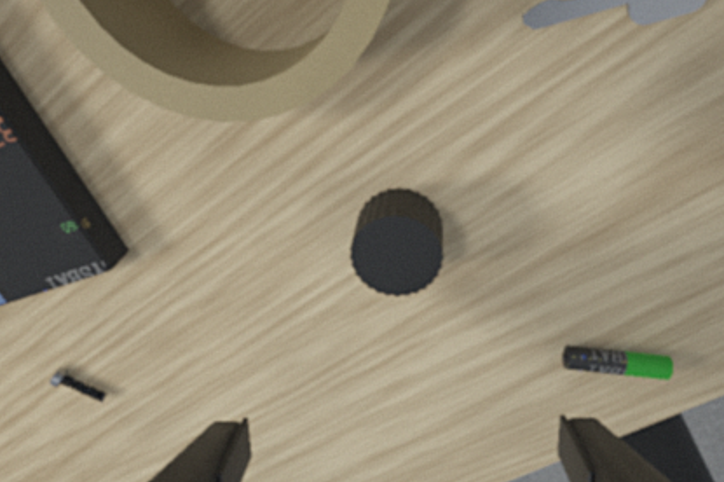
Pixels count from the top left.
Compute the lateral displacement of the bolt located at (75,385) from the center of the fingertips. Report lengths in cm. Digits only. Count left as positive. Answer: +15.6
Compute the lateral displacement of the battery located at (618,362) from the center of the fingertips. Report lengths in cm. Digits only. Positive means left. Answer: -9.2
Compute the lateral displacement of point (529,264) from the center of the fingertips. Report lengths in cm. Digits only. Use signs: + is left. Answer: -5.2
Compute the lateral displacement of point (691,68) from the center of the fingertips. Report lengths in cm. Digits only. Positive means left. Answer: -9.5
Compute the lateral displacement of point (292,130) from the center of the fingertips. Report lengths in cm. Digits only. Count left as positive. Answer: +4.0
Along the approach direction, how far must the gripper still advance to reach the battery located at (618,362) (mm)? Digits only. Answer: 115
